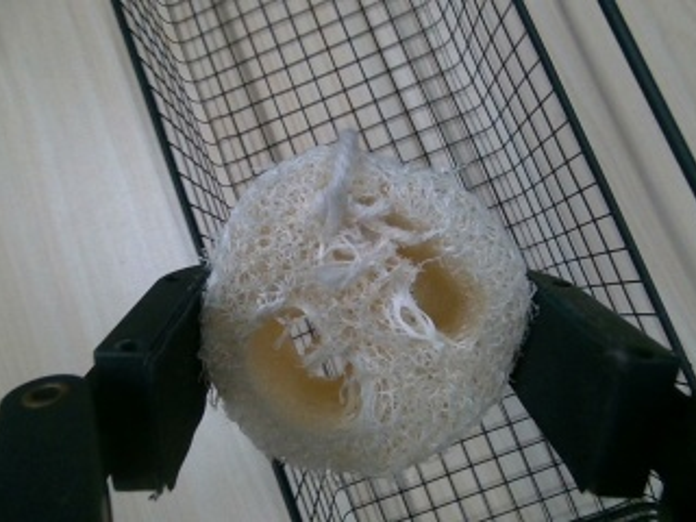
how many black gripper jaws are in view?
Two

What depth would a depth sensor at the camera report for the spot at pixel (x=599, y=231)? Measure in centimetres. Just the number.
24.5

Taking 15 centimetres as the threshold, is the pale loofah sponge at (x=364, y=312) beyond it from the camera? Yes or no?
no

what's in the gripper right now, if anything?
A pale loofah sponge

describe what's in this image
A black gripper holds a pale, round loofah sponge above a dark wire mesh basket on a light wood-look surface.

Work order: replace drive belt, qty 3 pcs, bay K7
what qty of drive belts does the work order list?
3 pcs

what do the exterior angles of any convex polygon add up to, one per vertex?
They always add up to 360 degrees.

